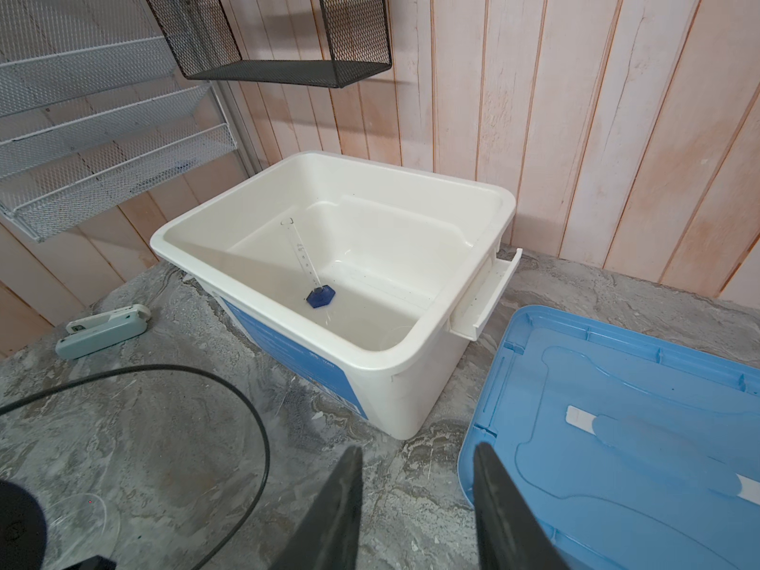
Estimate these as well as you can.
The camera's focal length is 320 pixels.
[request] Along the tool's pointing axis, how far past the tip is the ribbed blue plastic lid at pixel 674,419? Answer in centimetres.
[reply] 16.0 centimetres.
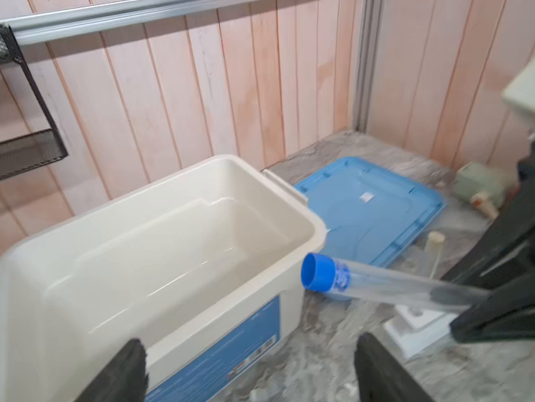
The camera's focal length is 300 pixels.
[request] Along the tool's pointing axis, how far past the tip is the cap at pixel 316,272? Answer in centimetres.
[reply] 4.0 centimetres.
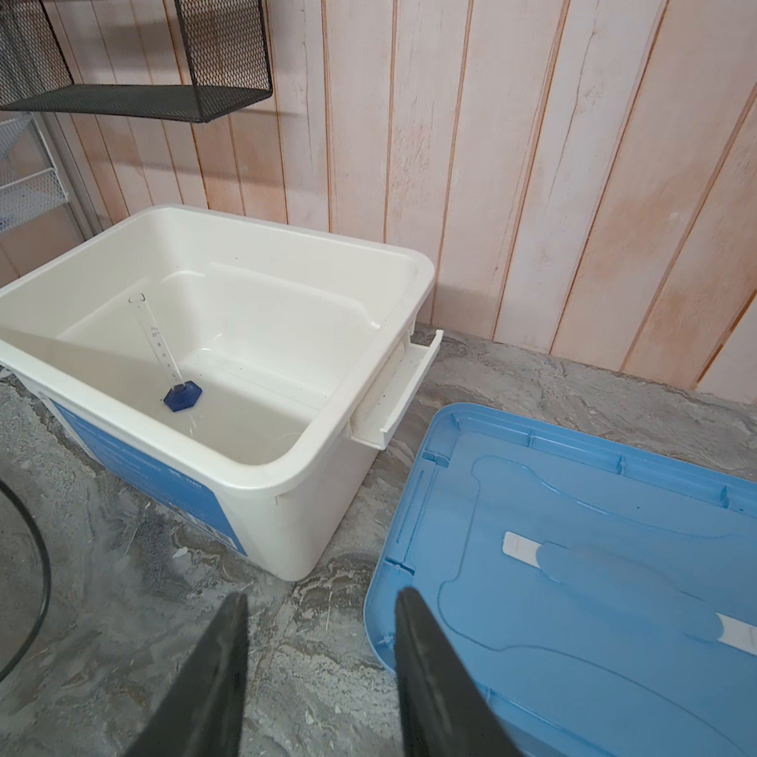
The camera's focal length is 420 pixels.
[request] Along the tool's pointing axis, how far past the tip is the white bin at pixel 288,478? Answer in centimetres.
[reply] 10.0 centimetres.
